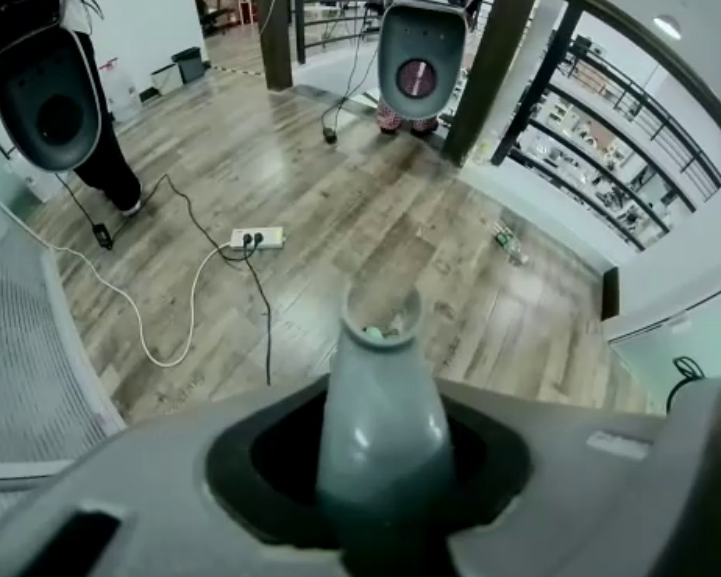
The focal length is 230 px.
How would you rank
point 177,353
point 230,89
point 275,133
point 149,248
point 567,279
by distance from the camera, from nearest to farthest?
point 177,353 → point 149,248 → point 567,279 → point 275,133 → point 230,89

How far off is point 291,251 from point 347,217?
27.0 centimetres

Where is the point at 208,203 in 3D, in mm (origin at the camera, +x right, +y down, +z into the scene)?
(-687, -370, 901)

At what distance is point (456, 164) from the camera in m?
1.119

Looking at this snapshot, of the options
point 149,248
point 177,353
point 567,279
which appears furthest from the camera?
point 567,279

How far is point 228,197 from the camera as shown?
923 millimetres

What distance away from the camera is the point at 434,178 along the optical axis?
107.1 centimetres

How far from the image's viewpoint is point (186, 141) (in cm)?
107.3

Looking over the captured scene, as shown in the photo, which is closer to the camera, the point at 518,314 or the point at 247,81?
the point at 518,314

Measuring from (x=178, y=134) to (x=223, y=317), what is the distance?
1.350 meters

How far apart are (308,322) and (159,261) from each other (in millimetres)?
677

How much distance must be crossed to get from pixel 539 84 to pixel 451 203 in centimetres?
65.6

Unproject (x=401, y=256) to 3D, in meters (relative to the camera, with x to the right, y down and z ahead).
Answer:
(0.158, -0.120, 0.880)

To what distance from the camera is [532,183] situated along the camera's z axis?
3.328 ft

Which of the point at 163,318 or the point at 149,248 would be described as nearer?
the point at 163,318

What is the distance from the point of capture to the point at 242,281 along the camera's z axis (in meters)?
0.785

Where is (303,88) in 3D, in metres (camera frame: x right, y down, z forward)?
(-0.433, -1.516, 1.387)

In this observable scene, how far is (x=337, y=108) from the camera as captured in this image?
1.278 metres

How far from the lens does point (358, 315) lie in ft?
2.552

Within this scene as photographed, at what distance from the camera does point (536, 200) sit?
0.963m

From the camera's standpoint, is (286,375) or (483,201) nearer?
(286,375)

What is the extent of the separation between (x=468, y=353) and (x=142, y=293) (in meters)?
1.224

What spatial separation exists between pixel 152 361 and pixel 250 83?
2111 mm
